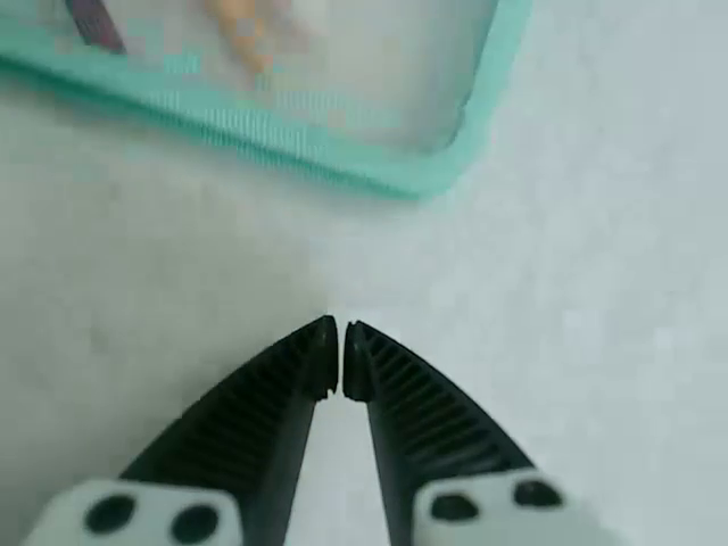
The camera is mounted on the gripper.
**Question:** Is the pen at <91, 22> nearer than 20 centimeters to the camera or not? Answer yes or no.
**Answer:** yes

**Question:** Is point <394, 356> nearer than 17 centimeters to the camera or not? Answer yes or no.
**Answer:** yes

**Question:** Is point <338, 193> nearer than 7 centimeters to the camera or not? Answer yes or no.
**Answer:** no

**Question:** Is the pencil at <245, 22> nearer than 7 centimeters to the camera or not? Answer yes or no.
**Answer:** no

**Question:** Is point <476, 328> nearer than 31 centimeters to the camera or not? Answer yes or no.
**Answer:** yes

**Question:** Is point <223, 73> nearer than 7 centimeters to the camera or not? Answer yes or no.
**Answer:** no

